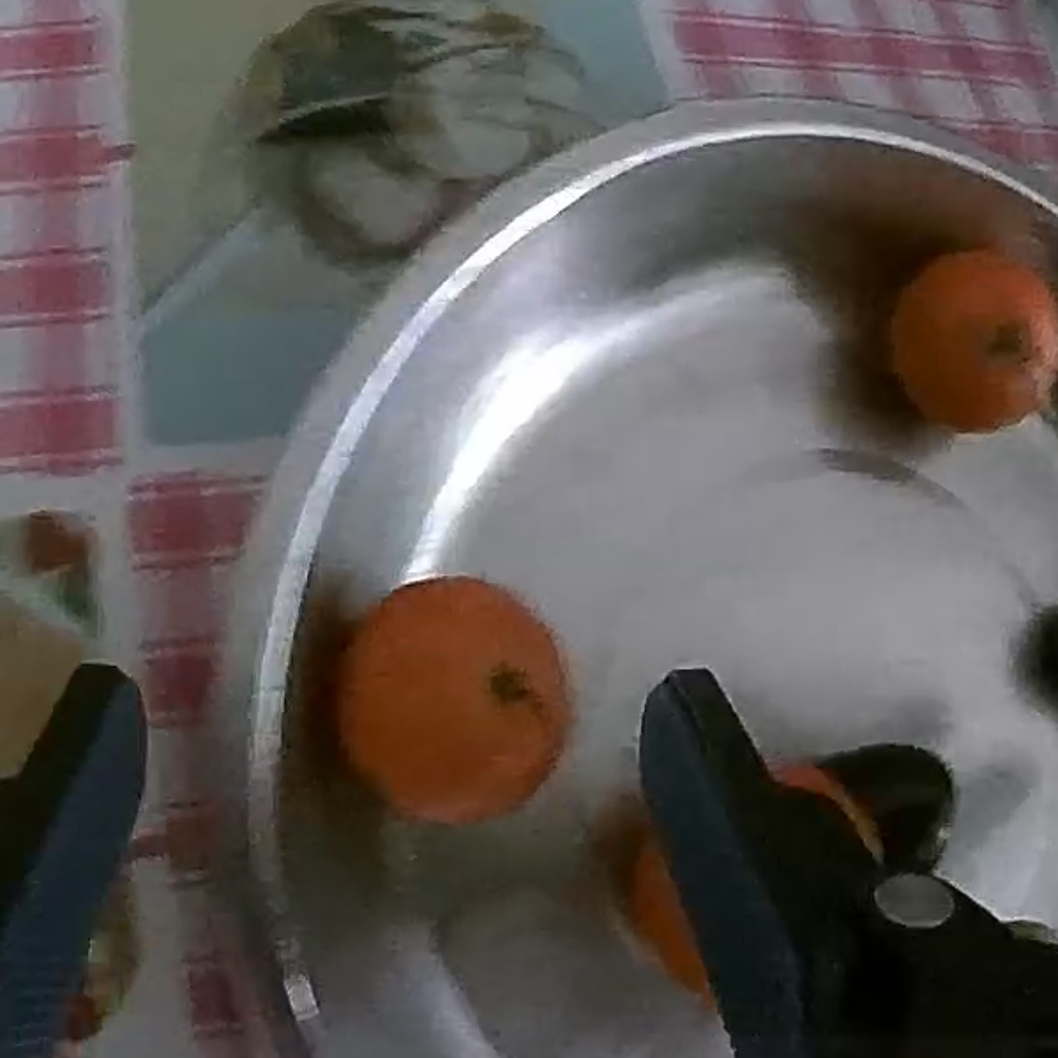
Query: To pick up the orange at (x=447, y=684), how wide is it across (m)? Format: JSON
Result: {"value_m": 0.034}
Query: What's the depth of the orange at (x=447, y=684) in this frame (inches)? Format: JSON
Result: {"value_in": 5.9}
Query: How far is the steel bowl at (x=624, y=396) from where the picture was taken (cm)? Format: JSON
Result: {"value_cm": 19.8}
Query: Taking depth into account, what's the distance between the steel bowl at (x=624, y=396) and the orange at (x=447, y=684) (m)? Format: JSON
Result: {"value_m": 0.073}
